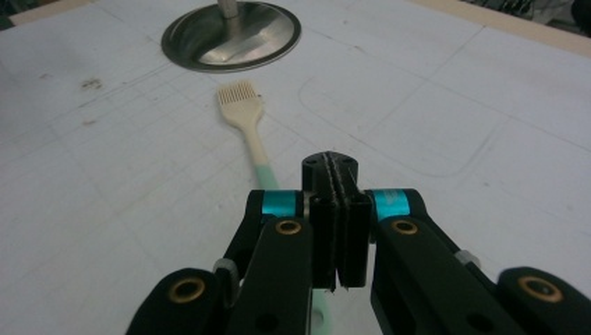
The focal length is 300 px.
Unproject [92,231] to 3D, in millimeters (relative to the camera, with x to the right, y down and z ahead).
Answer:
(-122, 38, 180)

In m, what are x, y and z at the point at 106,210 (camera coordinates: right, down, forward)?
(-0.119, 0.027, 0.190)

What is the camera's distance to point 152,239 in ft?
0.58

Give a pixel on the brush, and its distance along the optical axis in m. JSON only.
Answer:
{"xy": [248, 119], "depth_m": 0.232}

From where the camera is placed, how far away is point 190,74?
11.05 inches

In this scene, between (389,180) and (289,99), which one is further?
(289,99)

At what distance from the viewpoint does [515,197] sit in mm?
188

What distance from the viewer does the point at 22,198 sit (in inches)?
7.73

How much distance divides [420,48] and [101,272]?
1.050ft

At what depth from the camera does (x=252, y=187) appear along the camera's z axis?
19.8 centimetres

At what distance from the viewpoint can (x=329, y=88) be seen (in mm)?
262

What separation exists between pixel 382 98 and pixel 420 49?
0.299 feet

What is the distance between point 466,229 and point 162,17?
0.38 metres

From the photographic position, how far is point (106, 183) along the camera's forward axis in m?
0.20

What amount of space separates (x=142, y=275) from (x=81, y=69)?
0.24m

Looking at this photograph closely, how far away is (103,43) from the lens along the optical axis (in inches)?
12.61

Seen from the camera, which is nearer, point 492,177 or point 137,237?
point 137,237

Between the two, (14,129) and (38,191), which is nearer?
(38,191)
